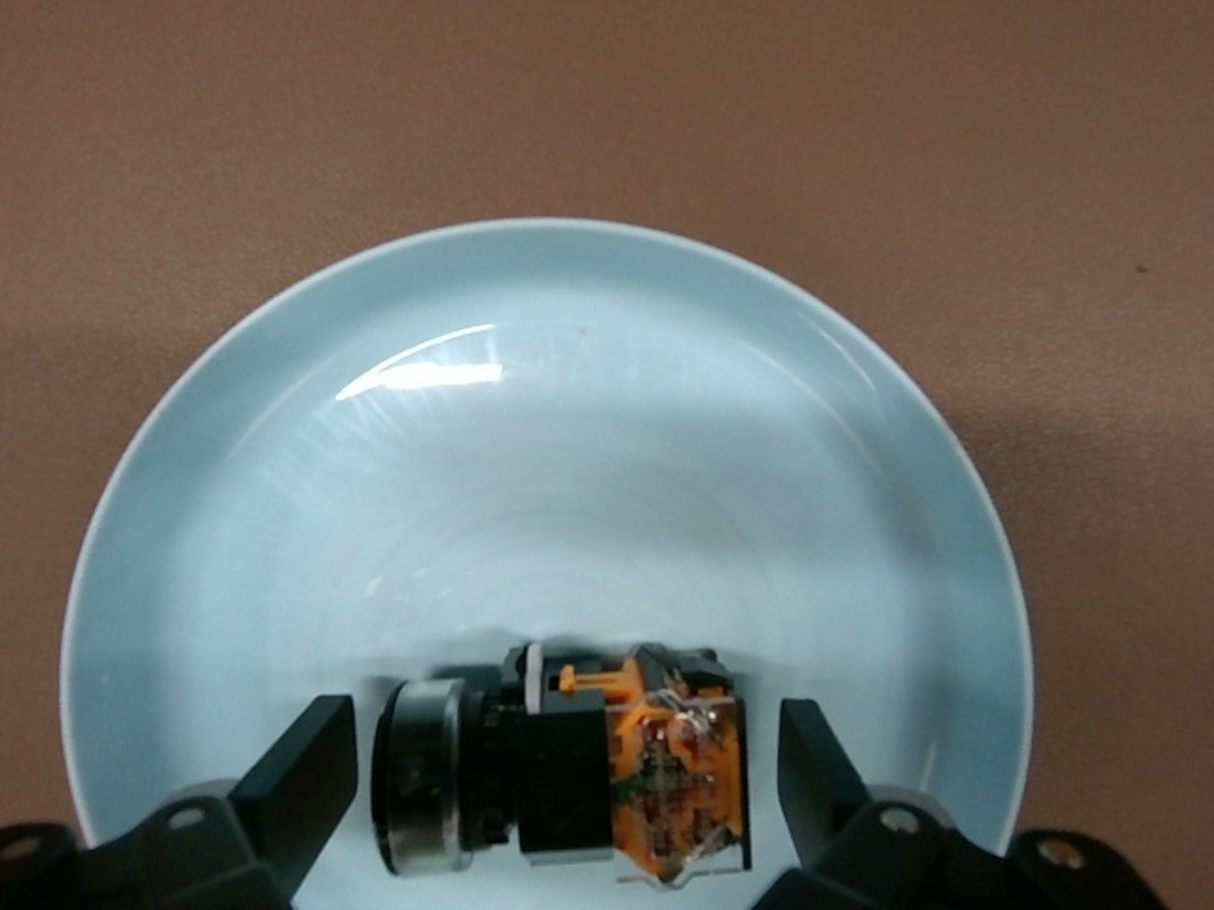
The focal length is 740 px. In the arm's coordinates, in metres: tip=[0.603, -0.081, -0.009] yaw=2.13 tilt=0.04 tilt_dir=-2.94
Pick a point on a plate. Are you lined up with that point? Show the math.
Plate: pixel (490, 436)
Going straight down, the gripper lands at: (567, 741)
Error right in the picture ~ -0.014 m
Error up in the picture ~ 0.069 m
Picture right, in the arm's axes = (cos(yaw), sin(yaw)) = (cos(2.13), sin(2.13)) = (-0.531, 0.848)
Picture up, in the arm's axes = (-sin(yaw), cos(yaw)) = (-0.848, -0.531)
Move = error right * picture right + error up * picture up = -0.014 * (-0.531, 0.848) + 0.069 * (-0.848, -0.531) = (-0.051, -0.049) m
Goal = tip + move = (0.603, -0.081) + (-0.051, -0.049) = (0.552, -0.130) m
Length of the move = sqrt((-0.051)**2 + (-0.049)**2) = 0.071 m
Lined up (within 0.02 m)? 0.071 >= 0.02, so no
